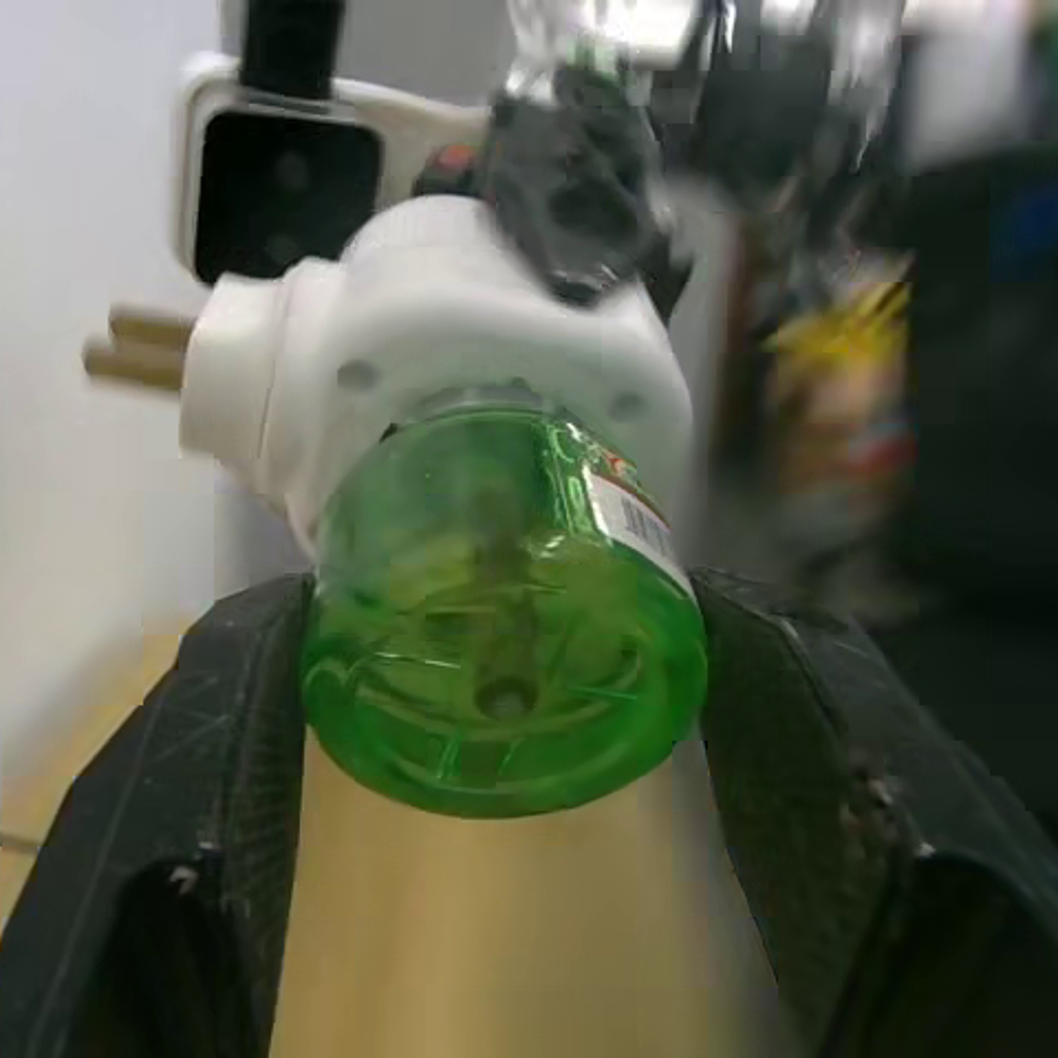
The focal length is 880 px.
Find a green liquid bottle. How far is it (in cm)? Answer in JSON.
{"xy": [505, 649], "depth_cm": 8.5}
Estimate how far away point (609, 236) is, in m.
0.117
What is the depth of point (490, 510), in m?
0.087
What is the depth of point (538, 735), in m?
0.091
